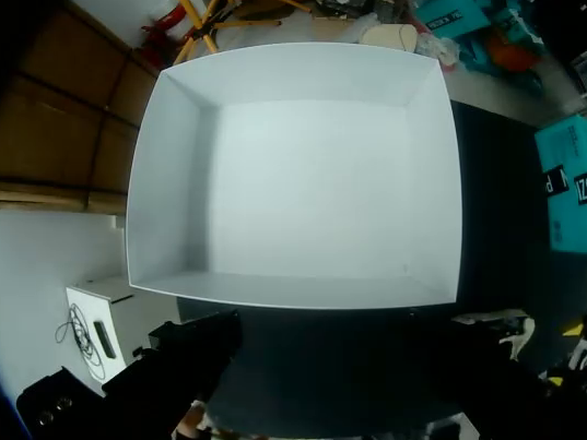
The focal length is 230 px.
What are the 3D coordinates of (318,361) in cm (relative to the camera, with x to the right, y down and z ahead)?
(3.6, 23.6, 33.1)

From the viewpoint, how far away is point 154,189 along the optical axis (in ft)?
0.925

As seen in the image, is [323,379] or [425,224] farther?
[323,379]

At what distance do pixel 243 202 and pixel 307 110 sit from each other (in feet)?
0.599

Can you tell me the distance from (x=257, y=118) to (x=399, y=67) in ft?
0.779

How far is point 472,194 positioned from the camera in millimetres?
312

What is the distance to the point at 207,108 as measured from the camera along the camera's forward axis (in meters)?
0.376

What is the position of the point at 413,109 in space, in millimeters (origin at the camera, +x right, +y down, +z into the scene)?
(181, -177, 296)

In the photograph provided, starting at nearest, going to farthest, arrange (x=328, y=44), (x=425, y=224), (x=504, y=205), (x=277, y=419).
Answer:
1. (x=328, y=44)
2. (x=425, y=224)
3. (x=504, y=205)
4. (x=277, y=419)

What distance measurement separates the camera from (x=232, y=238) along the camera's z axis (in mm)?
357

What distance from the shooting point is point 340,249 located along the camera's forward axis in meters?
0.336

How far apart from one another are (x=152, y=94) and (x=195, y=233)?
0.233 metres

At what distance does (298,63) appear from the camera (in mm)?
259

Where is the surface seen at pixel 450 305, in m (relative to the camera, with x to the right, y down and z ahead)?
(0.264, 0.144, 0.307)

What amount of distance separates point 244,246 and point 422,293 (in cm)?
26.1

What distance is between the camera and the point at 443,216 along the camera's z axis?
22.0 cm

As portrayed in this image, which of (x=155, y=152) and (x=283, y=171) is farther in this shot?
(x=283, y=171)

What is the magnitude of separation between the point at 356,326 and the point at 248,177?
0.959 ft

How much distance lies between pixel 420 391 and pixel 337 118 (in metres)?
0.525

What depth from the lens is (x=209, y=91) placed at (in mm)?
321

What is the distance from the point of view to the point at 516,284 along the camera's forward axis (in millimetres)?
285

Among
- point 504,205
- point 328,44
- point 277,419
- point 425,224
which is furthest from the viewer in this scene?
point 277,419

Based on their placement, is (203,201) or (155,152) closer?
(155,152)
